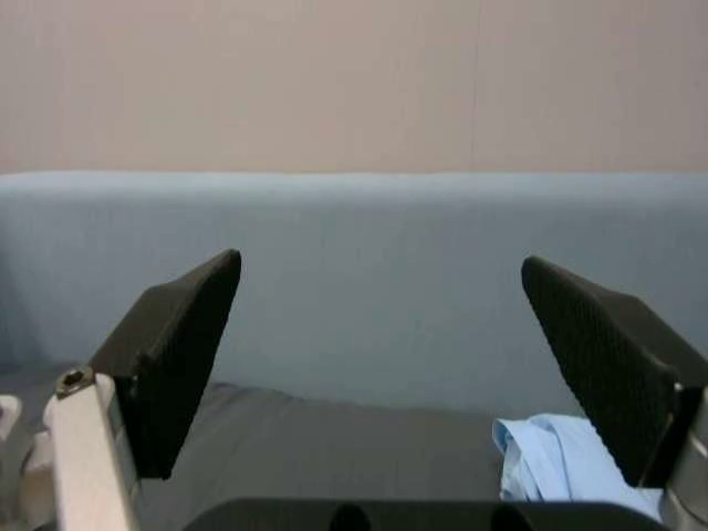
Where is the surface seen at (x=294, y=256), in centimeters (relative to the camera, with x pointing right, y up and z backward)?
(-7.2, 1.1, -45.8)

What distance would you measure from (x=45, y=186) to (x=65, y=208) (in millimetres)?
46

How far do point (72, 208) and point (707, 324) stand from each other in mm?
771

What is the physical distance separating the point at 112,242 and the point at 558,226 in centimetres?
55.4

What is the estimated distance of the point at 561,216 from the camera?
38.0 cm

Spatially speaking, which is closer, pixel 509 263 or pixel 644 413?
pixel 644 413

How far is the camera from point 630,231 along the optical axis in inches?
14.55

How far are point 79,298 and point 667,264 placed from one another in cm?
72.9

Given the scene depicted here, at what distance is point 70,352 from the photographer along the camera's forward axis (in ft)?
1.757

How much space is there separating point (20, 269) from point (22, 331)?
0.074 m

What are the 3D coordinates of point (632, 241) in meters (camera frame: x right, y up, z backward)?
(0.293, 0.020, -0.370)

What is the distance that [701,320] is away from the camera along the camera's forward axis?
0.373 meters

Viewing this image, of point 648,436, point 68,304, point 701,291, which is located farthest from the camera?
point 68,304

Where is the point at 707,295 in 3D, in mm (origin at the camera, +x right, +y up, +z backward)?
(367, -22, -367)

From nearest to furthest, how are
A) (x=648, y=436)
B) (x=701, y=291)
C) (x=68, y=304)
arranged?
(x=648, y=436)
(x=701, y=291)
(x=68, y=304)

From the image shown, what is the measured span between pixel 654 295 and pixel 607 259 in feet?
0.185

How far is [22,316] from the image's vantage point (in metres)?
0.529

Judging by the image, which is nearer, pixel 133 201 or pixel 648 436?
pixel 648 436

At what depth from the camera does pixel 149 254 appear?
0.474 meters

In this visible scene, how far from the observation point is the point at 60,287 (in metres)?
0.508

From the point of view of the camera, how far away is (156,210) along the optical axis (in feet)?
1.525

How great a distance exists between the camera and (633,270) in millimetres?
374

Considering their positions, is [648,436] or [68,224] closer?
[648,436]
